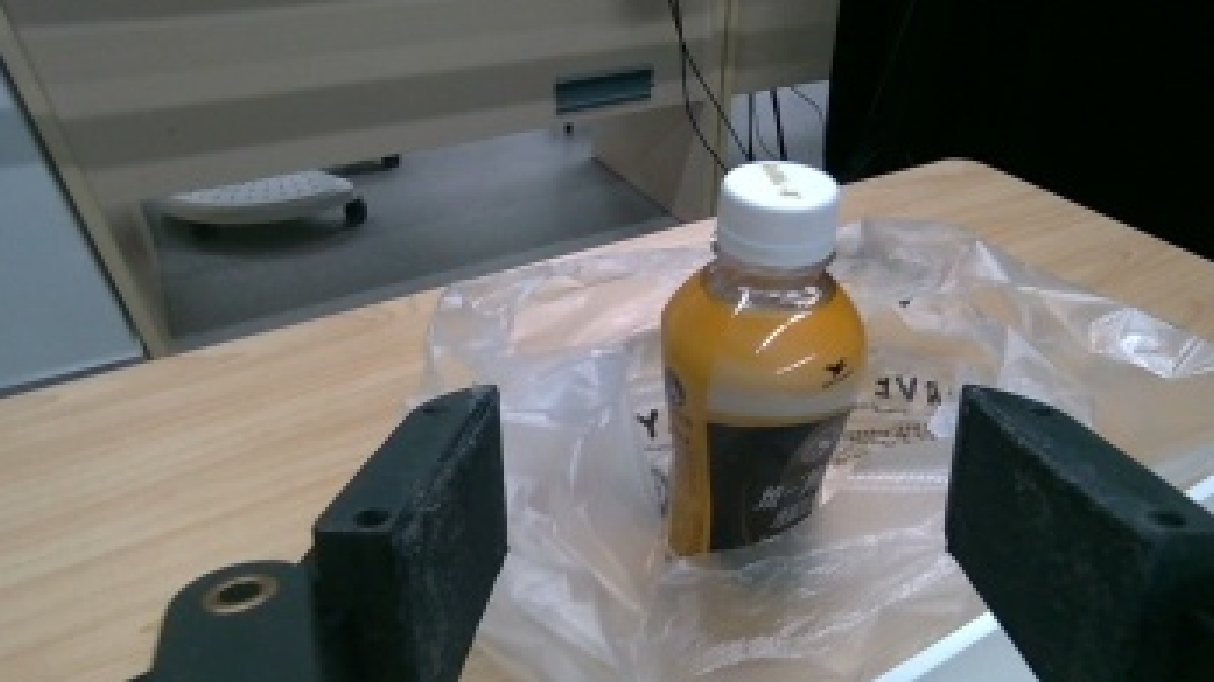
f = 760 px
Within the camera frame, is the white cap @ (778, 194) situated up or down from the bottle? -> Up
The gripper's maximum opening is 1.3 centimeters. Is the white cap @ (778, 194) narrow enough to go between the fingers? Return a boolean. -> False
